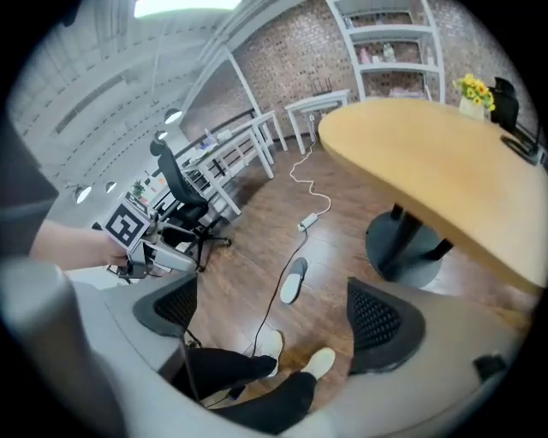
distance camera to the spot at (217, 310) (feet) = 2.9
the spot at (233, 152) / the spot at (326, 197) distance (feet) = 8.0
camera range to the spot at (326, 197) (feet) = 4.1
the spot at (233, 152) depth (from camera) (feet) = 8.9
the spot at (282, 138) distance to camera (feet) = 7.8
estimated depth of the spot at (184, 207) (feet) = 4.0
